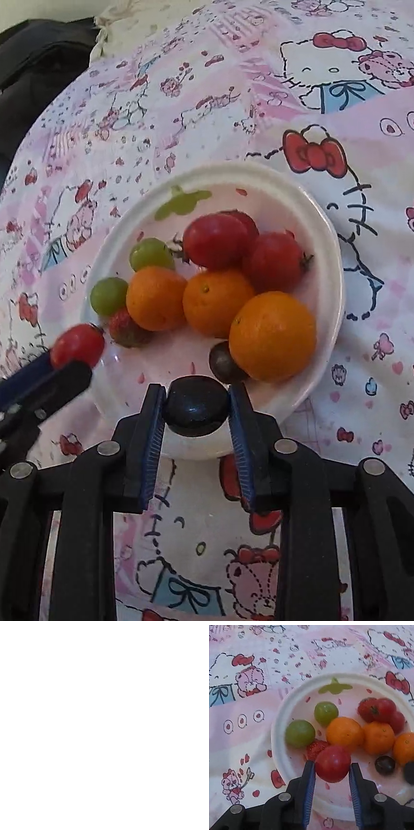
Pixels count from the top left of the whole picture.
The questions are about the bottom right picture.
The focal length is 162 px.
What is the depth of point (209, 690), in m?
0.185
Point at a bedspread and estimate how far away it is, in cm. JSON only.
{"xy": [251, 636], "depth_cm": 26.5}
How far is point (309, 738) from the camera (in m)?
0.175
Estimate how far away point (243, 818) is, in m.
0.060
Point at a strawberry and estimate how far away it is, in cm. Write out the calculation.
Position in the image: (315, 747)
Endpoints: (306, 758), (323, 740)
Span in the image = sqrt((323 - 306)^2 + (758 - 740)^2) = 25 px
Actual span: about 2.6 cm
Depth = focal length * actual span / span in the image = 162 * 2.6 / 25 = 16.8 cm
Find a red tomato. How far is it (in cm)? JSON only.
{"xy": [333, 763], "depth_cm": 11.4}
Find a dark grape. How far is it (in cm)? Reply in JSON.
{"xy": [385, 764], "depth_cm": 18.3}
